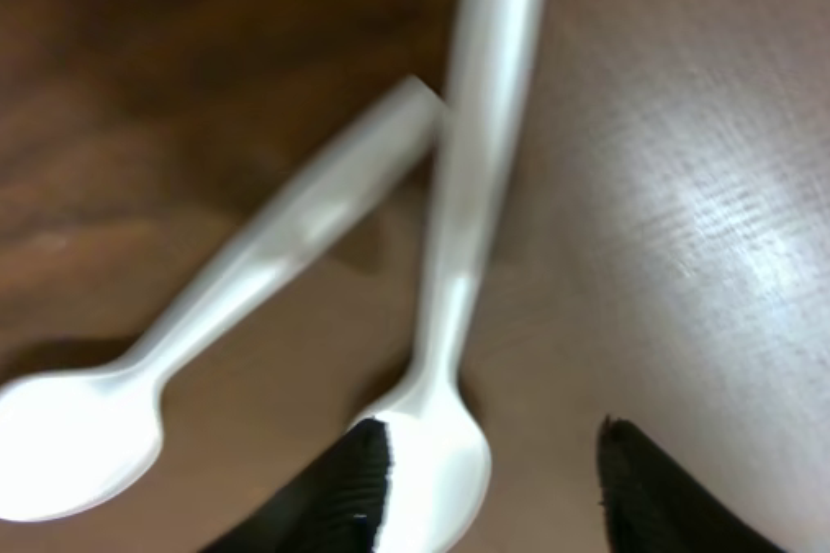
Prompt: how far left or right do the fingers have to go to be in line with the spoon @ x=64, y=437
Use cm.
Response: left by 11.1

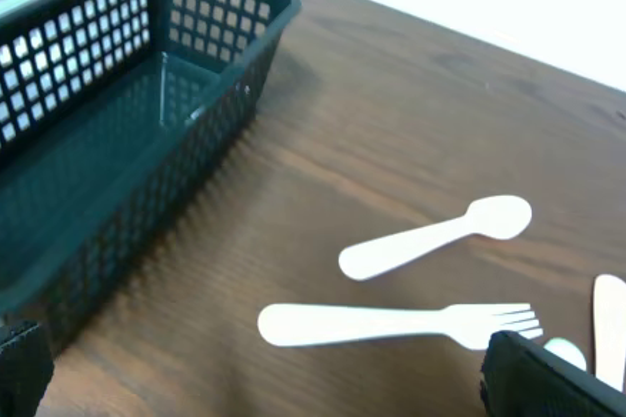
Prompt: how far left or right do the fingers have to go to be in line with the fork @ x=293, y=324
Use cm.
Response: right by 1.6

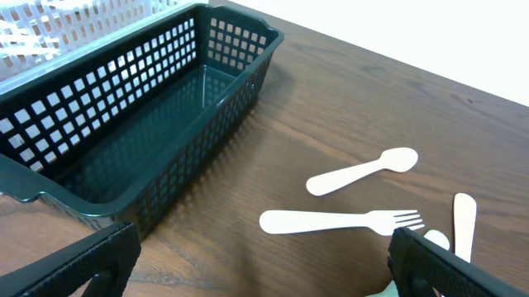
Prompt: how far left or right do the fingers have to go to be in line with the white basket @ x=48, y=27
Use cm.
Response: left by 24.4

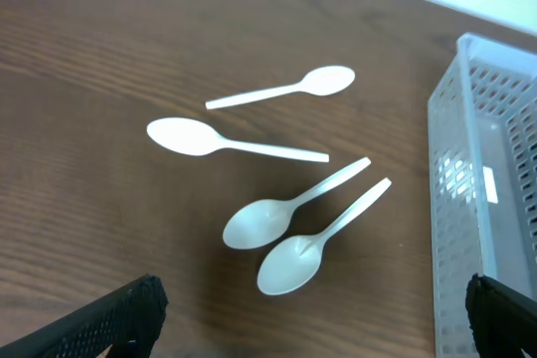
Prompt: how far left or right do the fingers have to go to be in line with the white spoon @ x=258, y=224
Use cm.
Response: left by 4.5

